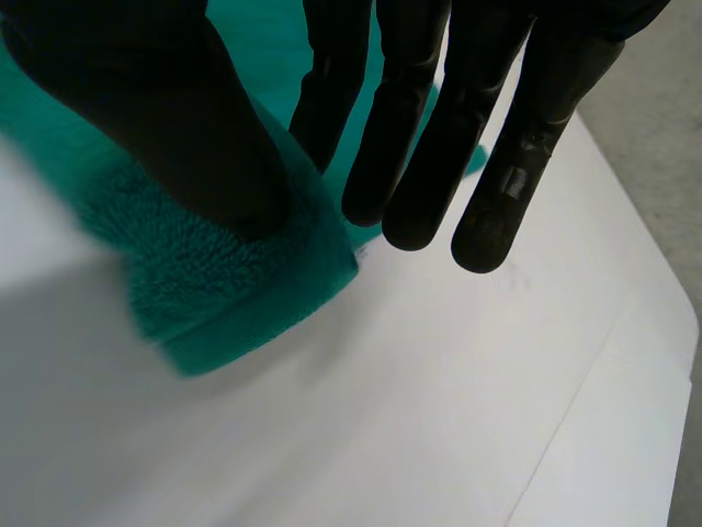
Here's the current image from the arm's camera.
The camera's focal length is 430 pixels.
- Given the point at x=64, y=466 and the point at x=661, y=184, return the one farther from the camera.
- the point at x=661, y=184
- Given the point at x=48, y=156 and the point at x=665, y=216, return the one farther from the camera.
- the point at x=665, y=216
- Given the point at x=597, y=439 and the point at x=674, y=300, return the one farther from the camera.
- the point at x=674, y=300
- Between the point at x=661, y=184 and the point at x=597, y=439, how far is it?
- 42.1 cm
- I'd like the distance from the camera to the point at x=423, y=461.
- 21.8 cm
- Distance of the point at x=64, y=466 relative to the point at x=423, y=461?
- 15.7 cm
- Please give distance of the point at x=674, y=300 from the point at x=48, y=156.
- 67.1 cm
